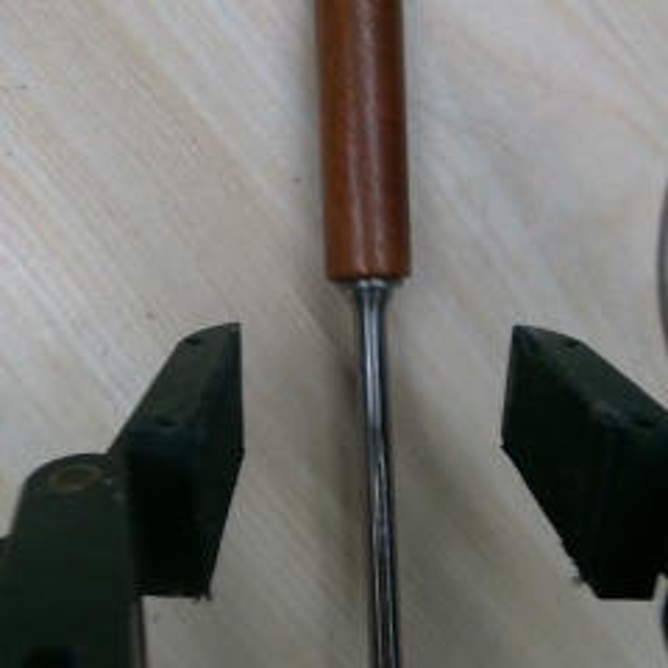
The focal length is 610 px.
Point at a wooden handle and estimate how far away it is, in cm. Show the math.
Pixel: (357, 204)
Edge pixels: (321, 141), (404, 137)
Span in pixels = √((404 − 321)² + (141 − 137)²) = 83 px
True span ≈ 1.6 cm
Distance = focal length × true span ÷ span in pixels = 610 × 1.6 ÷ 83 = 11.8 cm
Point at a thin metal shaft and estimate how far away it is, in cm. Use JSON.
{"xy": [368, 293], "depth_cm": 10.2}
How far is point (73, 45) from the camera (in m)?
0.13
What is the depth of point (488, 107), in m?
0.13
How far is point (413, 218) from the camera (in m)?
0.14
